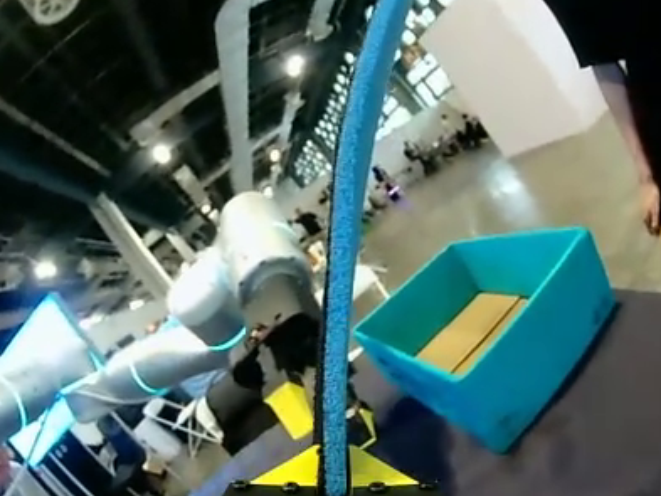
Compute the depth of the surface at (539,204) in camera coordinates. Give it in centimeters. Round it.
318
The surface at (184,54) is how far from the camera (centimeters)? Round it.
507
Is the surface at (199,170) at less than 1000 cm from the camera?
yep
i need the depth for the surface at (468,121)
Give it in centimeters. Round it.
687
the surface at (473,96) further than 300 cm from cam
yep
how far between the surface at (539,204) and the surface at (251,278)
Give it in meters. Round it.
3.60
